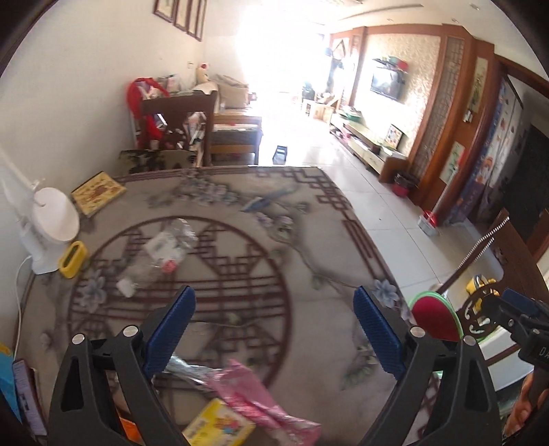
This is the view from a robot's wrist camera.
farther of the pink wrapper seen at 254,395 and the point at 190,68:
point at 190,68
farther of the point at 262,112 and the point at 147,290:
point at 262,112
farther of the point at 325,285 and the point at 387,146:
point at 387,146
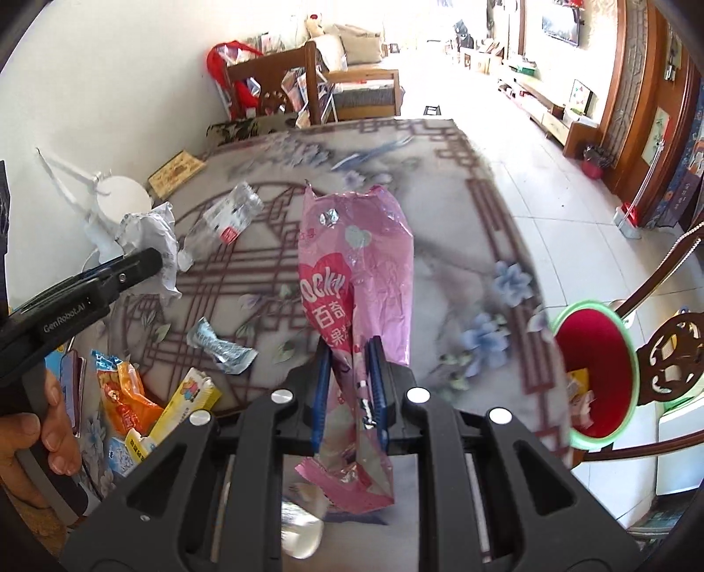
farther of the pink snack wrapper seen at 357,273 and the yellow carton seen at 185,405:
yellow carton
farther of the silver wrapper seen at 220,348 and the point at 267,272:
point at 267,272
farther of the point at 386,108 and the point at 549,333:
point at 386,108
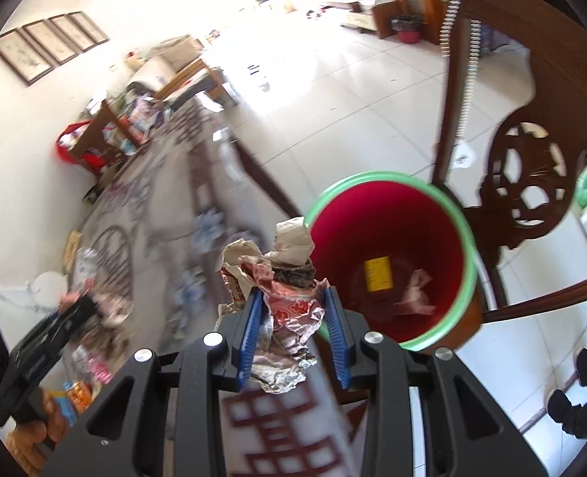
farther of the point at 101,245 and the yellow tag seen at 377,274:
point at 101,245
farther of the point at 295,133 and the point at 183,318:
point at 295,133
farther of the point at 255,75 and the point at 215,246:
point at 255,75
